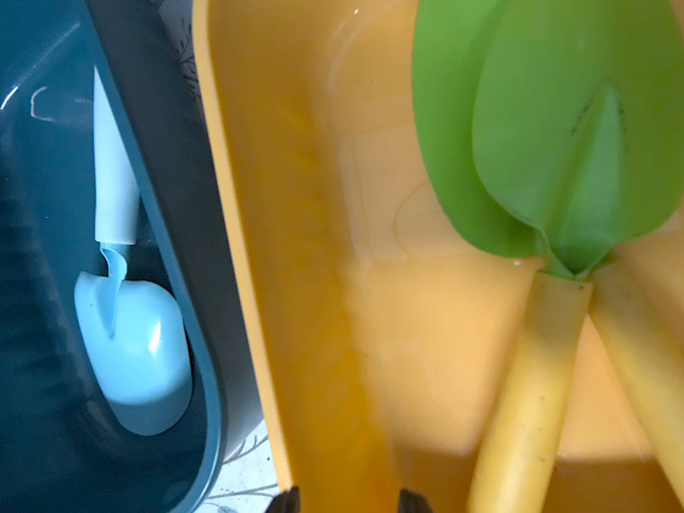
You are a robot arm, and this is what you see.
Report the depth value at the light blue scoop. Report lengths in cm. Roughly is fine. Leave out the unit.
19
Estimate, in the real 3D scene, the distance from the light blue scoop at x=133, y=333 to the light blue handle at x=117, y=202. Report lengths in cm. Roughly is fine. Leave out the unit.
6
